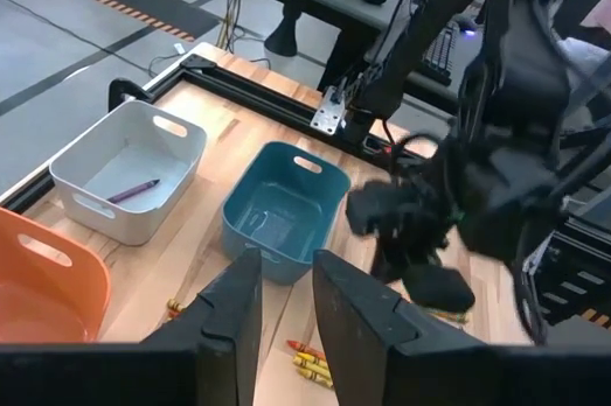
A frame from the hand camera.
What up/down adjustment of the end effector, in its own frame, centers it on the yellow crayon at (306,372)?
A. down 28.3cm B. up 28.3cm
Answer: A. down 28.3cm
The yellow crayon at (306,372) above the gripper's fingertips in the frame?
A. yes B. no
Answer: B. no
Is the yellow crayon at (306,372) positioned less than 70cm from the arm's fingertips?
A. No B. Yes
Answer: B. Yes
